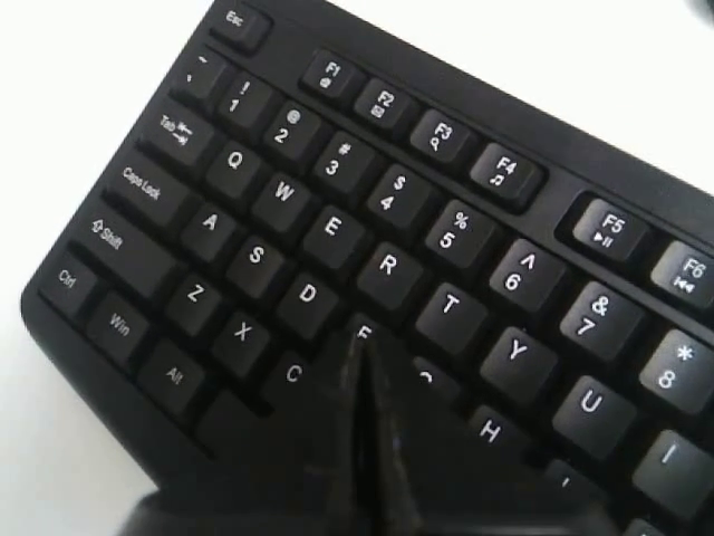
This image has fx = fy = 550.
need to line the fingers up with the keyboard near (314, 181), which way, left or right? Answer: left
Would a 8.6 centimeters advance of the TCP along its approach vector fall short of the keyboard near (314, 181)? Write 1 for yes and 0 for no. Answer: 0
